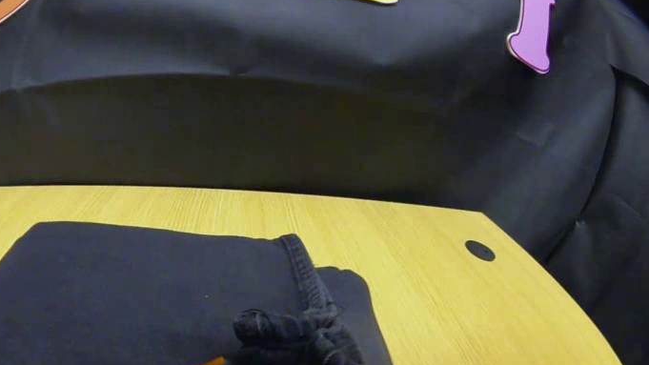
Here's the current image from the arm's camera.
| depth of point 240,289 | 0.216 m. |
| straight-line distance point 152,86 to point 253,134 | 0.152 m. |
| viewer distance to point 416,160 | 0.453 m. |
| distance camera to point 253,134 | 0.386 m. |
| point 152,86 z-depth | 0.327 m. |
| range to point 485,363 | 0.206 m. |
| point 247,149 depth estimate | 0.394 m. |
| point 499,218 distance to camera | 0.531 m. |
